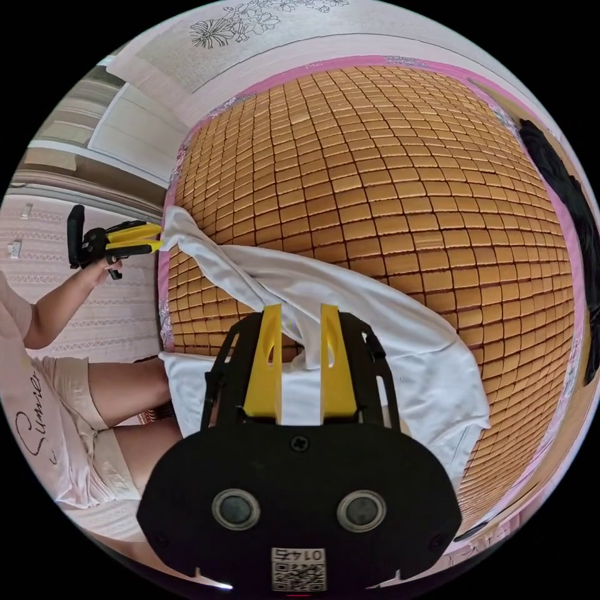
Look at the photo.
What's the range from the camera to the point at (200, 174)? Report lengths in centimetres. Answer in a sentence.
In camera coordinates, the point at (200, 174) has a depth of 31.5 centimetres.
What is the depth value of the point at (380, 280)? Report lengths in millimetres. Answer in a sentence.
The point at (380, 280) appears at a camera distance of 203 millimetres.
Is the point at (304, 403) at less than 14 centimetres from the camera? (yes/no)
no
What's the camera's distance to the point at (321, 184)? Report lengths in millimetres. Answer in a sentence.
Measured from the camera, the point at (321, 184) is 225 millimetres away.
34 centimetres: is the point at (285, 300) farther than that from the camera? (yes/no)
no
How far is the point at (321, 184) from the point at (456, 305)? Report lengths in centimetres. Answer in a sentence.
The direct distance between the point at (321, 184) and the point at (456, 305) works out to 25.1 centimetres.
